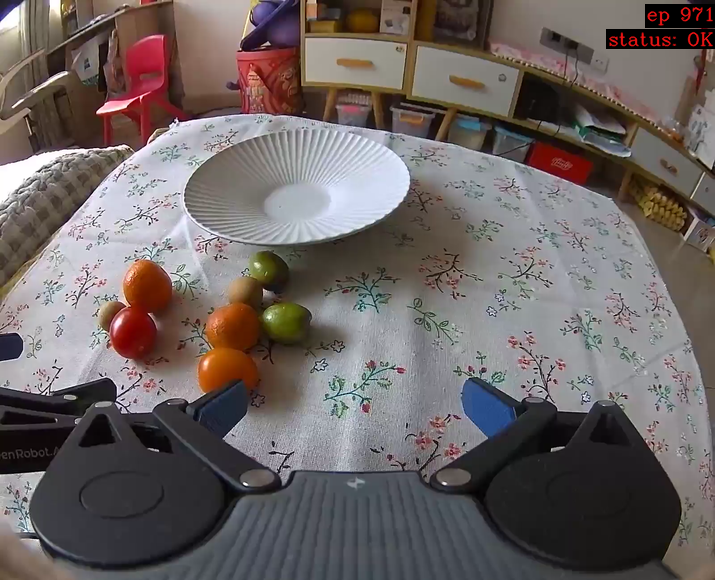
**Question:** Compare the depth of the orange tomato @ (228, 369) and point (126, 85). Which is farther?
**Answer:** point (126, 85)

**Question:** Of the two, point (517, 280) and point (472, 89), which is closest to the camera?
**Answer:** point (517, 280)

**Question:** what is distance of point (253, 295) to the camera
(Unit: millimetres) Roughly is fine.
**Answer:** 223

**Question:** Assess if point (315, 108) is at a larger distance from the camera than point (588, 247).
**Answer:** yes

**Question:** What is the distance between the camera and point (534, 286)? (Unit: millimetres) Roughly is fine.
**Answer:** 270

